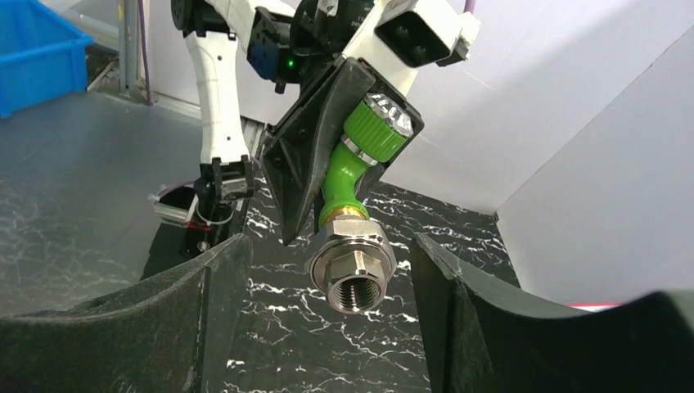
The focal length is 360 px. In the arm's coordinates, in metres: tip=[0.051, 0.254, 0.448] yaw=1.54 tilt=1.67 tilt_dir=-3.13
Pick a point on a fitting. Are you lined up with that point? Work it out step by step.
Fitting: at (353, 264)
Where the gripper would land if lowered vertically: (326, 246)
Offset right in the picture ≈ 0.011 m
Offset up in the picture ≈ -0.008 m
Picture right, in the arm's axes = (cos(yaw), sin(yaw)) = (cos(1.54), sin(1.54)) = (0.031, 1.000)
Picture up, in the arm's axes = (-sin(yaw), cos(yaw)) = (-1.000, 0.031)
Move = offset right × picture right + offset up × picture up = 0.011 × (0.031, 1.000) + (-0.008) × (-1.000, 0.031) = (0.008, 0.011) m
Goal = tip + move = (0.051, 0.254) + (0.008, 0.011) = (0.059, 0.265) m
Length of the move = √(0.008² + 0.011²) = 0.014 m
Lined up (within 0.02 m)? 0.014 < 0.02, so yes
